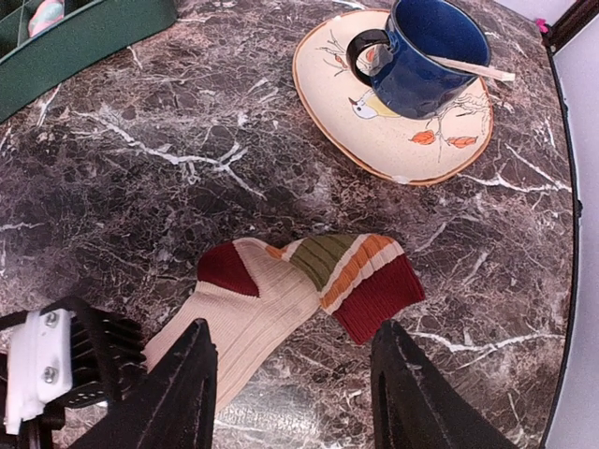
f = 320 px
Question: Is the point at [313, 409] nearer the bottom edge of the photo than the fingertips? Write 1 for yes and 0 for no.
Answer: 1.

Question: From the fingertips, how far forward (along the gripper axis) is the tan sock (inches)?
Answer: Still 4.7 in.

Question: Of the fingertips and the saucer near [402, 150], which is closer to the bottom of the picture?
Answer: The fingertips are closer to the bottom edge than the saucer near [402, 150].

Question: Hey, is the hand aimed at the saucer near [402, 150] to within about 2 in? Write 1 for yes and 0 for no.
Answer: 0

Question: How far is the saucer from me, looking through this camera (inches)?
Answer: It's roughly 10.5 in from the lens.

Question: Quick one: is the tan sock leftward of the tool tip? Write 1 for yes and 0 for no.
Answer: 1

